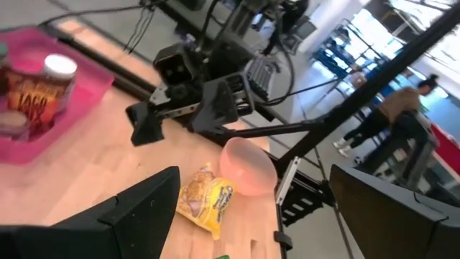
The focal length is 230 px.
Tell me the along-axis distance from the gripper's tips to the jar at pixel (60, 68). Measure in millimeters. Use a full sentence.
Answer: Counting only the direction the gripper points, the jar at pixel (60, 68) is ahead of the jaw tips by 304 mm.
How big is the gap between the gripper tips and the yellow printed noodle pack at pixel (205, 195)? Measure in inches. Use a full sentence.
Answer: The separation between the fingertips and the yellow printed noodle pack at pixel (205, 195) measures 15.2 in.
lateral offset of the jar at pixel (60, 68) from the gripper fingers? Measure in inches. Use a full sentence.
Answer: With respect to the gripper tips, the lateral displacement of the jar at pixel (60, 68) is 11.9 in to the left.
